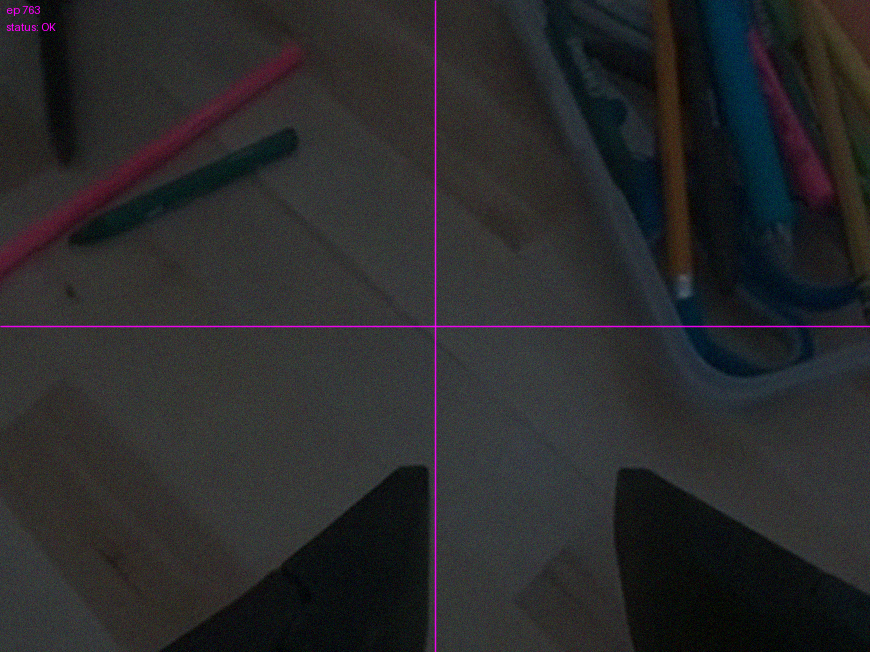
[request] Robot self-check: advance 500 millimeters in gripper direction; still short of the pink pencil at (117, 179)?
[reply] no
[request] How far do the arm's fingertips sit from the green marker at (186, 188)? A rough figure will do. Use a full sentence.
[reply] Measured from the fingertips, the green marker at (186, 188) is 228 millimeters away.
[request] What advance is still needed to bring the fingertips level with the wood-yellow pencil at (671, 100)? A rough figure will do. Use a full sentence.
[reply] The along-axis distance from the fingertips to the wood-yellow pencil at (671, 100) works out to 215 millimeters.
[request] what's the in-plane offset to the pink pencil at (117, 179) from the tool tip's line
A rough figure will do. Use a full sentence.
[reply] To center the pink pencil at (117, 179) on the tool axis, the gripper moves 130 millimeters left and 12 millimeters up.
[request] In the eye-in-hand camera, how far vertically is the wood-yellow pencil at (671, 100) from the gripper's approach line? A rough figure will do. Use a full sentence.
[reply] To bring the jaws onto the wood-yellow pencil at (671, 100) vertically in the wrist view, the gripper should travel 38 millimeters up.
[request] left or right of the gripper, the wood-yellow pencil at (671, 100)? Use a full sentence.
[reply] Relative to my fingers, the wood-yellow pencil at (671, 100) is on my right.
